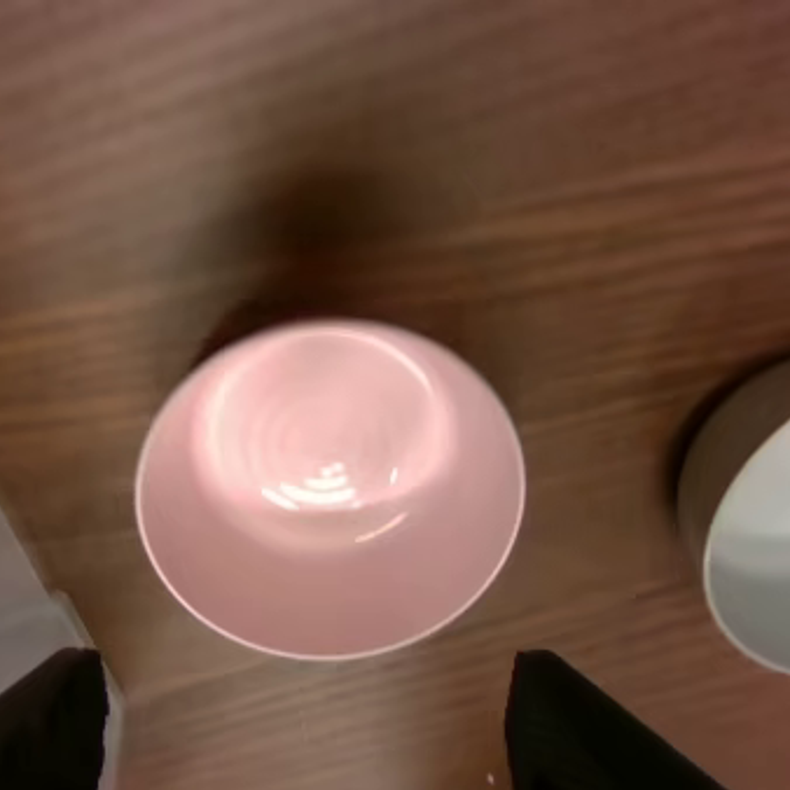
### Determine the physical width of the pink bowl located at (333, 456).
4.7 inches

